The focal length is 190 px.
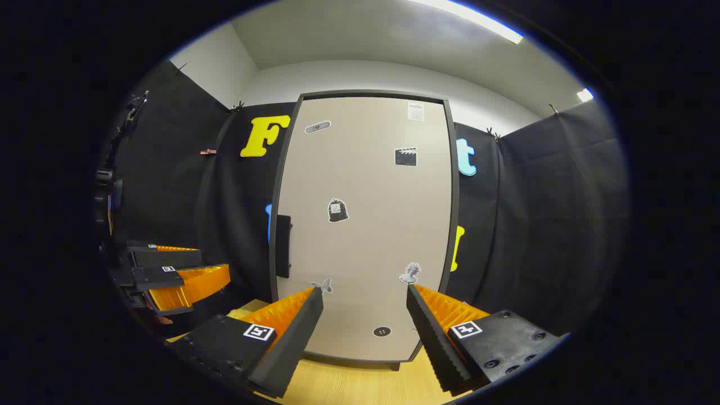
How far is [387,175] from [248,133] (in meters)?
0.952

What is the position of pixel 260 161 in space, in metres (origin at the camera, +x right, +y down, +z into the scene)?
(-0.515, -0.266, 0.795)

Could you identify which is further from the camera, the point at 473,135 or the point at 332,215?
the point at 473,135

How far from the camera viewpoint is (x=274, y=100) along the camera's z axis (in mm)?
900

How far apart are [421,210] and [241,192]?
848mm

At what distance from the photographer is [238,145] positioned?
2.613 ft

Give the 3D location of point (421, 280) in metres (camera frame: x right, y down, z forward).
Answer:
(0.111, 0.155, 0.293)

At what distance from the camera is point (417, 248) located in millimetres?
299

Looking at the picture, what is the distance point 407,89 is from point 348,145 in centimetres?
116.0

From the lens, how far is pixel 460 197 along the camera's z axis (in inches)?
35.97

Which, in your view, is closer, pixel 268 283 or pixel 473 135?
pixel 268 283

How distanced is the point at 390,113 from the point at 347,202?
23.0 centimetres

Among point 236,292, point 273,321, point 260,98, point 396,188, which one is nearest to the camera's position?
point 273,321

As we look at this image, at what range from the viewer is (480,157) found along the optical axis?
92.3cm

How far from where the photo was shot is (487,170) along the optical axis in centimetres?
91.1

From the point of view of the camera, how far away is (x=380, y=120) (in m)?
0.330

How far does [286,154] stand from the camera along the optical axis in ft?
1.175

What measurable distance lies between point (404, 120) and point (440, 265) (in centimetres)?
32.7

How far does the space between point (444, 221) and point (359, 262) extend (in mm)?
173

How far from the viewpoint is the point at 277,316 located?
0.280 feet

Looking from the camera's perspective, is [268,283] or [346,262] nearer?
[346,262]

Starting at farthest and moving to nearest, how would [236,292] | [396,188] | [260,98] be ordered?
1. [260,98]
2. [236,292]
3. [396,188]

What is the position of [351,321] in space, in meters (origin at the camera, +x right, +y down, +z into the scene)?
(-0.019, 0.274, 0.307)
